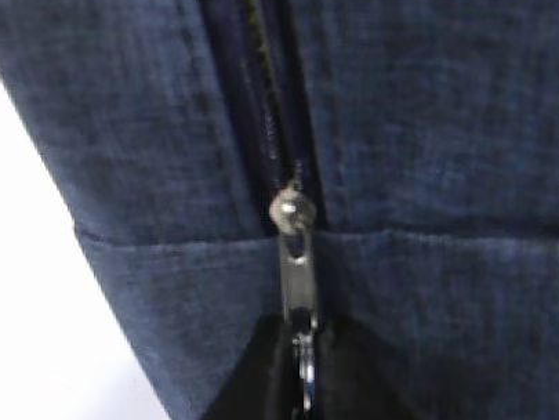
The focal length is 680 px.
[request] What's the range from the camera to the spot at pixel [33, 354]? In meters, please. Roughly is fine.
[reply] 0.26
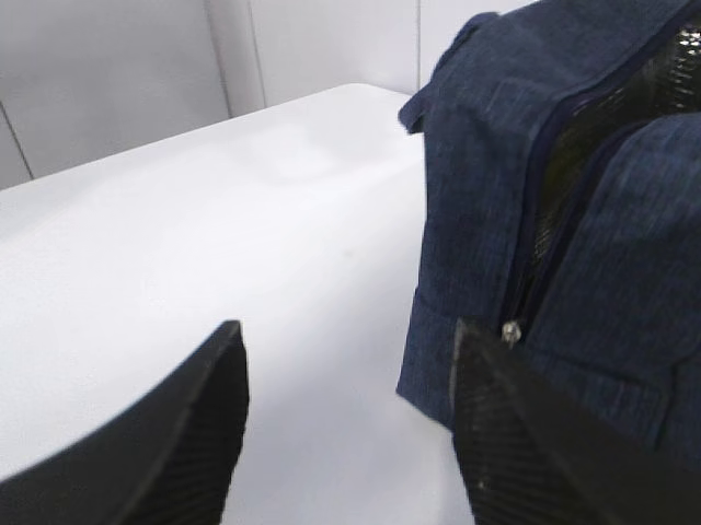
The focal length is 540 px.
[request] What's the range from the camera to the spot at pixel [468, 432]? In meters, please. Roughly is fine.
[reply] 0.11
